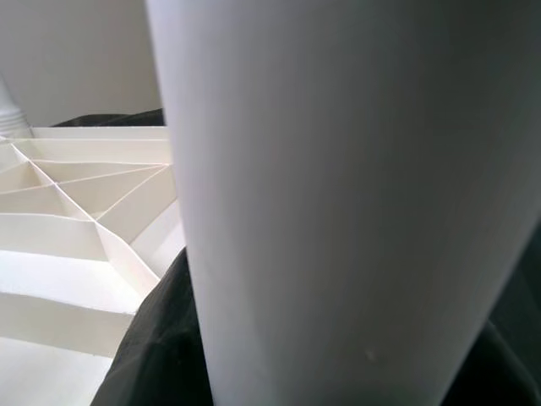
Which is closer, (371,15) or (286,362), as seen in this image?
(371,15)

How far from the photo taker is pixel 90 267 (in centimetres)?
25.5

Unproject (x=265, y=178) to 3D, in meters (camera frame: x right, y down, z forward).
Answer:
(-0.001, -0.003, 0.048)

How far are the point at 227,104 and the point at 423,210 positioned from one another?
0.031 metres

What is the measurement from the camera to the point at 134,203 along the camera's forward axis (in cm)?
26.6

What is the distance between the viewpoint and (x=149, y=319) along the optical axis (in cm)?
6.4

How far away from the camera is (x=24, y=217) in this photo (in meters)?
0.249

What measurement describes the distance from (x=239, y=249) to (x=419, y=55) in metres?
0.036

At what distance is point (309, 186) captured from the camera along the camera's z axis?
4.7cm

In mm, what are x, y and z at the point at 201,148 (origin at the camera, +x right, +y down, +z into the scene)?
(-10, -7, 51)

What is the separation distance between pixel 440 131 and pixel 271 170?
2.2cm

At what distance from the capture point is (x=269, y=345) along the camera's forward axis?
0.193 ft

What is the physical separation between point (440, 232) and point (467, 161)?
0.035 ft

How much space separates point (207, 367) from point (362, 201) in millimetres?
44

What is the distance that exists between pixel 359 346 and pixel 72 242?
25.3cm

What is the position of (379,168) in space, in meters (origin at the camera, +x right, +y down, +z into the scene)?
(0.014, -0.004, 0.045)

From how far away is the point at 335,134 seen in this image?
4.4 centimetres

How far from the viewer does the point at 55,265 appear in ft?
0.846

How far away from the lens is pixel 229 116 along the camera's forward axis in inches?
1.84
